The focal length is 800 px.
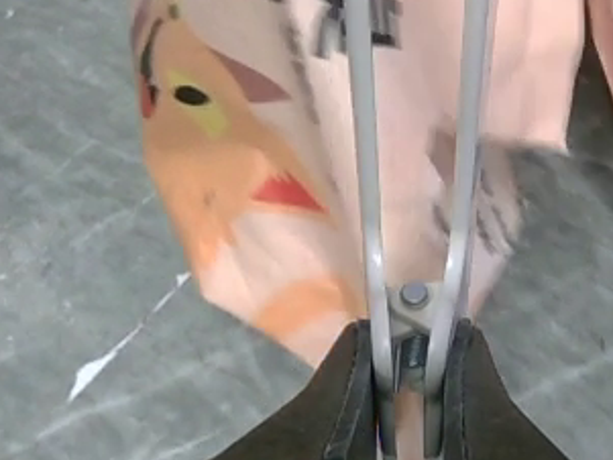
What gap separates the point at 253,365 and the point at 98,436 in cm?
7.0

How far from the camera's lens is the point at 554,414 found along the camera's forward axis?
0.362m

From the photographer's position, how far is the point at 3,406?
354 millimetres

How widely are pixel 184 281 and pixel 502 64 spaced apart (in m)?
0.190

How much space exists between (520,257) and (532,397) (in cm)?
6.6

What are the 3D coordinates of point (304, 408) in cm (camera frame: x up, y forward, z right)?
(-2.3, 10.4, 0.0)

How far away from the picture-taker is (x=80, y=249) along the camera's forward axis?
0.355 meters

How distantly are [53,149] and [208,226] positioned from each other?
0.126m

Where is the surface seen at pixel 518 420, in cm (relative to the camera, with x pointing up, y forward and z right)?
(-2.3, 9.5, 2.6)

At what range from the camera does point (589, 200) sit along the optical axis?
36.1 cm

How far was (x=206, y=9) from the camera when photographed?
203 millimetres

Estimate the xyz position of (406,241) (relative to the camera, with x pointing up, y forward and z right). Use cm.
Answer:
(-0.2, 16.7, 2.1)

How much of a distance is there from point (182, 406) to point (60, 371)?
0.170ft

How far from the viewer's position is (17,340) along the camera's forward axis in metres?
0.354

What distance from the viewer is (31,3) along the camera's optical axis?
1.157ft

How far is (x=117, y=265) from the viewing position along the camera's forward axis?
0.355 metres

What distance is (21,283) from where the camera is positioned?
1.162ft

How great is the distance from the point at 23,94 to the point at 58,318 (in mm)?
94
